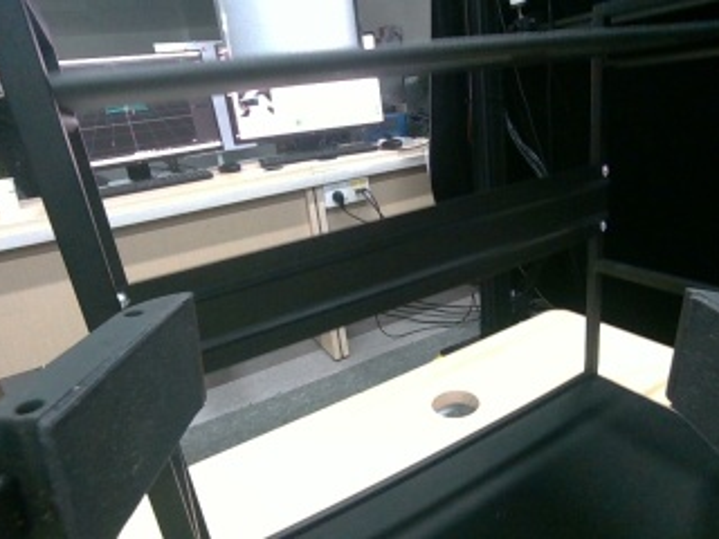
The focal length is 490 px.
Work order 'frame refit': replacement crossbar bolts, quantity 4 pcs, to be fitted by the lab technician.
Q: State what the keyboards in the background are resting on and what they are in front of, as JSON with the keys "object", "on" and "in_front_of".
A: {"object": "keyboards", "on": "desk", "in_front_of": "monitors"}
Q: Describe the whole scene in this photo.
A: A black metal frame with a wide dark crossbar stands in the foreground, beside a pale wooden surface with a round hole in it, and dark gripper fingers show at the left and right edges. Behind the frame is a long desk with computer screens and keyboards. The right side of the background is dark, and cables lie on the floor.
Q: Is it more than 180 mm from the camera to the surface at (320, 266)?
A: Yes.
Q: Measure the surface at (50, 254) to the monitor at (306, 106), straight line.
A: The distance is about 1125 mm.
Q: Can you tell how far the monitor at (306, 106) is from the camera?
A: I'd say 2079 mm.
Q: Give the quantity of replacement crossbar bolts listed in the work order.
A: 4 pcs
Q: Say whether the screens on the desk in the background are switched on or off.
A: The screens are switched on.
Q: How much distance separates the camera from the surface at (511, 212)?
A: Maybe 324 mm.
